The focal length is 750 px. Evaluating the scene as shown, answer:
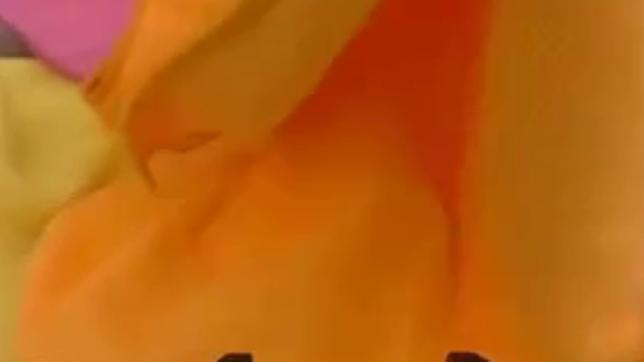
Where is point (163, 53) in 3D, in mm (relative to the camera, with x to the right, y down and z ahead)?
(-62, -49, 291)

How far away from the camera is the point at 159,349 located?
242mm

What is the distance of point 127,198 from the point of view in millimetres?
272

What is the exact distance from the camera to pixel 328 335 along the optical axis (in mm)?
250

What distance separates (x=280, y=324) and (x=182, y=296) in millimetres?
35

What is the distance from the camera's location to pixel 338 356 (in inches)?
9.78

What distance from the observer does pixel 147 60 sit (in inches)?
11.44

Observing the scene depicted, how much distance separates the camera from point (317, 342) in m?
0.25

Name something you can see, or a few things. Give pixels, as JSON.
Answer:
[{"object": "orange towel", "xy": [454, 230]}]

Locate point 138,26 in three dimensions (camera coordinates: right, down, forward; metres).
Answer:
(-0.072, -0.060, 0.295)

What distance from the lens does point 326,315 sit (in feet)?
0.83

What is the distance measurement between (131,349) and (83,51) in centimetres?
18.2

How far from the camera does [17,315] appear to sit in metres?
0.25
